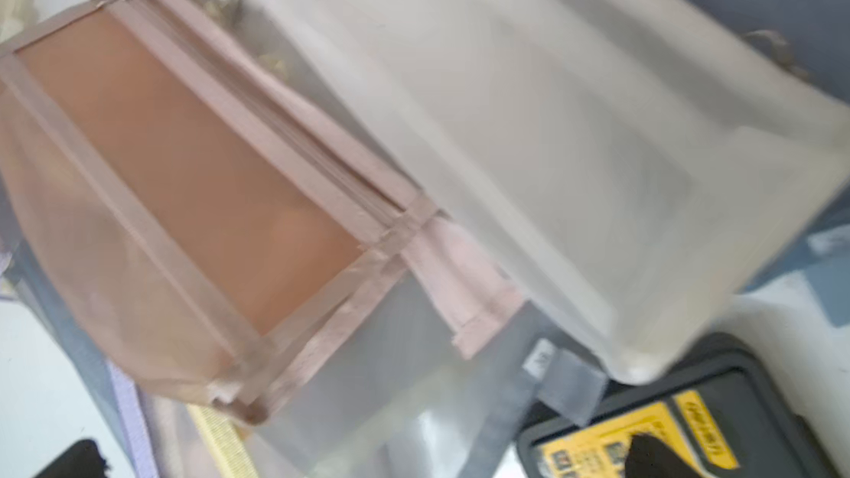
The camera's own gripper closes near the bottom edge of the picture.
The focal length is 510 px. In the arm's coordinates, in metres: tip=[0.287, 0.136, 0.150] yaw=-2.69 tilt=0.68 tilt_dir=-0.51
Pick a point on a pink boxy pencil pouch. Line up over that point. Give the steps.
Pink boxy pencil pouch: pixel (180, 199)
Where the gripper would land: (496, 330)
Gap right in the picture ≈ -0.120 m
Gap up in the picture ≈ 0.053 m
Picture right, in the arm's axes = (cos(yaw), sin(yaw)) = (cos(-2.69), sin(-2.69)) = (-0.900, -0.436)
Picture up, in the arm's axes = (-sin(yaw), cos(yaw)) = (0.436, -0.900)
Move = gap right · picture right + gap up · picture up = -0.120 · (-0.900, -0.436) + 0.053 · (0.436, -0.900) = (0.131, 0.005) m
Goal = tip + move = (0.287, 0.136) + (0.131, 0.005) = (0.418, 0.141) m
Length of the move = √(0.131² + 0.005²) = 0.131 m
Already lined up (within 0.02 m)? 0.131 ≥ 0.02, so no
